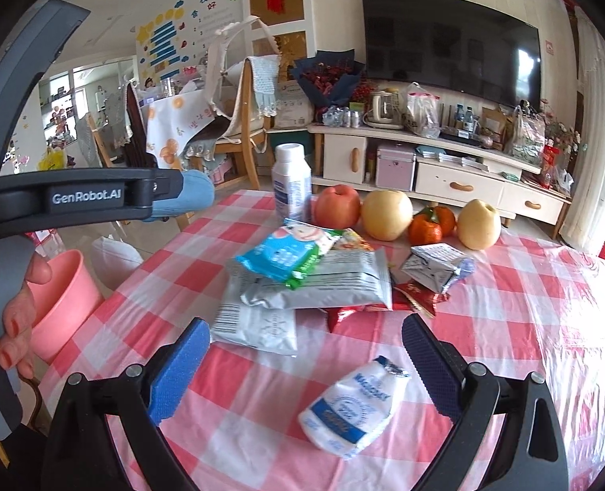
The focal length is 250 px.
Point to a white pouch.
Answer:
(357, 404)

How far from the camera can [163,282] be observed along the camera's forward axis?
0.310 meters

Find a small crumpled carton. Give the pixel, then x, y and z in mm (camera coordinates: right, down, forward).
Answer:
(436, 265), at (133, 20, 216)

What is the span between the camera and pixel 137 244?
125.4 cm

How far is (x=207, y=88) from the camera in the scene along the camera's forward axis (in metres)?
1.070

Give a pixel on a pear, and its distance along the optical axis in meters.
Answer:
(387, 214), 0.327 meters

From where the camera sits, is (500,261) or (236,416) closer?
(236,416)

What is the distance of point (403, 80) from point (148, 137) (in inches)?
59.28

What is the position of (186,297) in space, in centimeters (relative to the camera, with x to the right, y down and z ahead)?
(-15.0, 6.7, 28.5)

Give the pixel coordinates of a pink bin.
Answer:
(62, 301)

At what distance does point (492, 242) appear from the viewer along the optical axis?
0.980 feet

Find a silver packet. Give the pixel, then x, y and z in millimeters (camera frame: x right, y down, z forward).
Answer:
[321,285], at (17, 36, 217)

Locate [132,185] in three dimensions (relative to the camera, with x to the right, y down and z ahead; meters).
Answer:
(-0.063, -0.022, 0.072)

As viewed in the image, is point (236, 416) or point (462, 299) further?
point (462, 299)

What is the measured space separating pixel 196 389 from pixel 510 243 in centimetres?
52.8

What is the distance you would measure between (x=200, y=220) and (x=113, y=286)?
246 mm

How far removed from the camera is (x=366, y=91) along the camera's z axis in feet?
4.078

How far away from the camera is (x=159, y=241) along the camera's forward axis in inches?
49.33

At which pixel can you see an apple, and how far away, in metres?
(337, 206), 0.353 metres

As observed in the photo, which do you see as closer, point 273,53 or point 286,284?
point 286,284

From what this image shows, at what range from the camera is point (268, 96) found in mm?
1228

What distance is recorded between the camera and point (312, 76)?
3.896 feet

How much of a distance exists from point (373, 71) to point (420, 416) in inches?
64.20
